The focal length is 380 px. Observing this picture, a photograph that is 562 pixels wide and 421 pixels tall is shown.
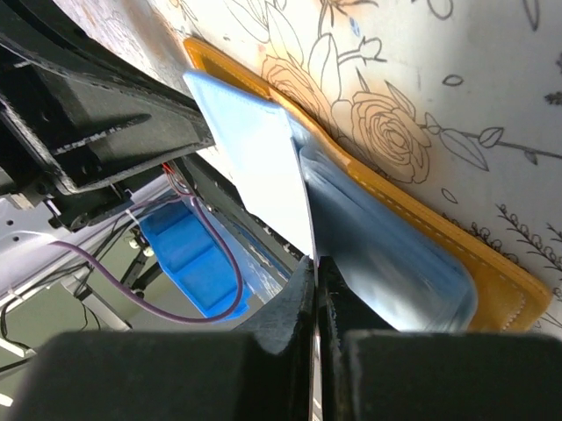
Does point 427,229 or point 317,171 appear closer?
point 427,229

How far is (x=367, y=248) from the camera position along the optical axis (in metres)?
0.12

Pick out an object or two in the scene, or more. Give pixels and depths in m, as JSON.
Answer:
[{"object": "pale credit card", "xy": [252, 159], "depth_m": 0.167}]

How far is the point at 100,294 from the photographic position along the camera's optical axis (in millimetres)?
938

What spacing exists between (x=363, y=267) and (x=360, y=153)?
0.129 feet

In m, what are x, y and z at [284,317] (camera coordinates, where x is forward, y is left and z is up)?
(0.086, -0.001, -0.024)

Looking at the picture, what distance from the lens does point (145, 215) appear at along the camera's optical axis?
36.00 inches

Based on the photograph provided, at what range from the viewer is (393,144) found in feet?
0.30

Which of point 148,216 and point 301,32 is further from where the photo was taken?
point 148,216

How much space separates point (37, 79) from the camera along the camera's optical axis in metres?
0.19

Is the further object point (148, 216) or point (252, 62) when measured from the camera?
point (148, 216)

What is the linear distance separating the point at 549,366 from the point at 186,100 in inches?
7.61

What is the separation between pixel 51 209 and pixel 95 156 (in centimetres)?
29.5

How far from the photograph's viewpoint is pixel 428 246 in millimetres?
95

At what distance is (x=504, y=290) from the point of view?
0.08 m

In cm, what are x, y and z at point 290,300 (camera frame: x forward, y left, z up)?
(9.7, -0.3, -2.3)

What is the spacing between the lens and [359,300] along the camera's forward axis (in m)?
0.10
